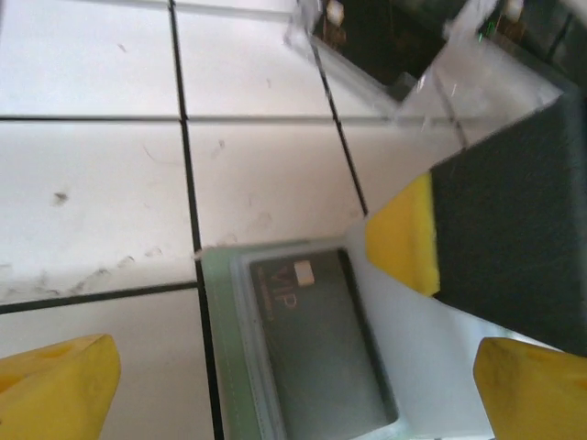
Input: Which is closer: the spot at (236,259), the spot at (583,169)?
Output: spot at (583,169)
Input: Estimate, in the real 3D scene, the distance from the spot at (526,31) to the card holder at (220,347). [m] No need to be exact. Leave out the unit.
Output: 0.28
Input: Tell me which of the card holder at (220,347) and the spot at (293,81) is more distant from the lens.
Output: spot at (293,81)
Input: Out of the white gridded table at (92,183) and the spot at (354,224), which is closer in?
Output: white gridded table at (92,183)
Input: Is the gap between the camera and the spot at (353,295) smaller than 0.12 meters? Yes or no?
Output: No
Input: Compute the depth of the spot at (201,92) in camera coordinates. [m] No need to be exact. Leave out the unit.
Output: 0.23
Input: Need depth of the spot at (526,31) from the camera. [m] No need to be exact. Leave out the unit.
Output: 0.24
